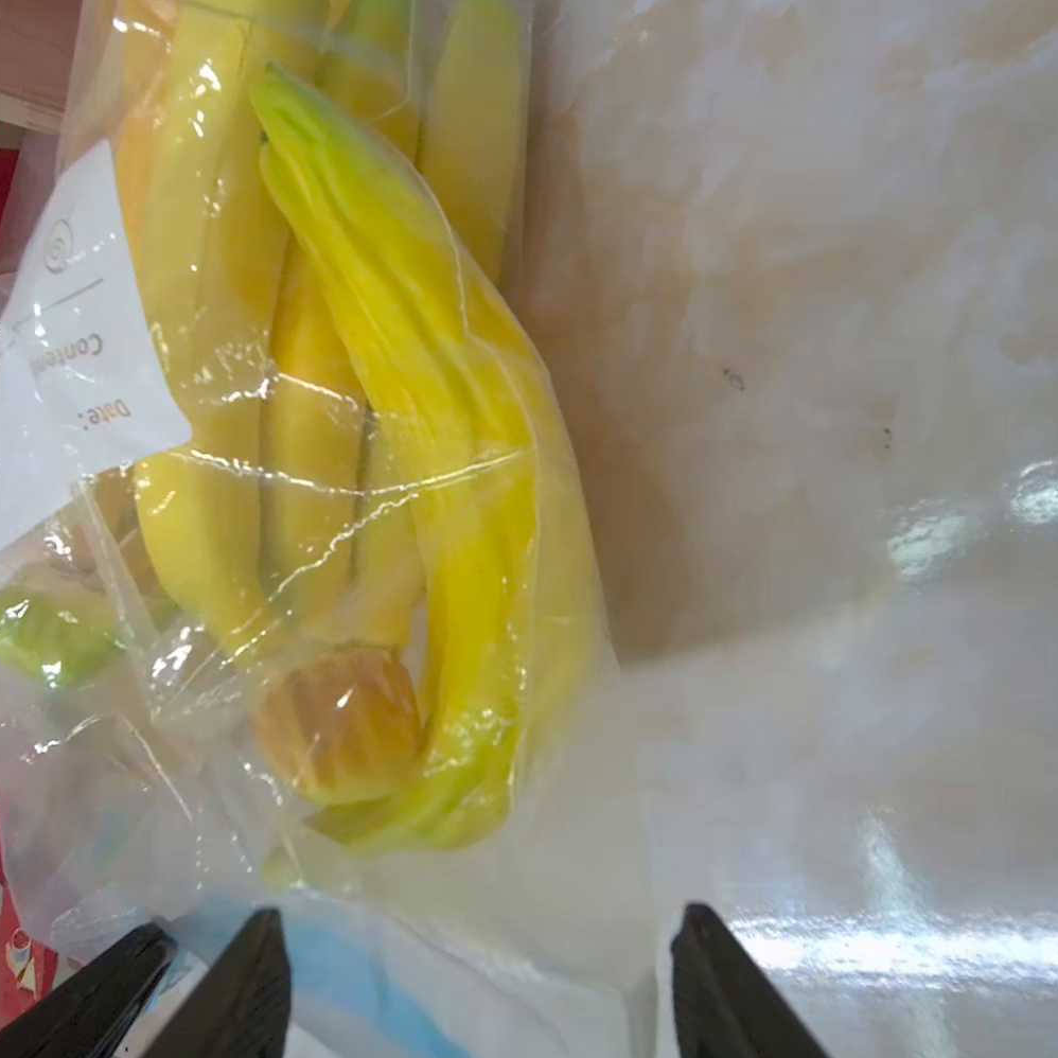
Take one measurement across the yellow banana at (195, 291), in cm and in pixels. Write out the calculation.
Physical span ≈ 2.7 cm
Edges: (140, 287), (276, 298)
Apparent span = √((276 − 140)² + (298 − 287)²) = 136 px
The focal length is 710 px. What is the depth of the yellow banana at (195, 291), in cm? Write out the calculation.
Distance from the camera = focal length × physical span ÷ apparent span = 710 × 2.7 ÷ 136 = 14.1 cm
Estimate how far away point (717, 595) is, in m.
0.17
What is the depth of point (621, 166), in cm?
18.4
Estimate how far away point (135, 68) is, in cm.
15.3
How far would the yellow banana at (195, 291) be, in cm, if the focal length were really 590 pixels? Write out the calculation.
Distance from the camera = focal length × physical span ÷ apparent span = 590 × 2.7 ÷ 136 = 11.7 cm
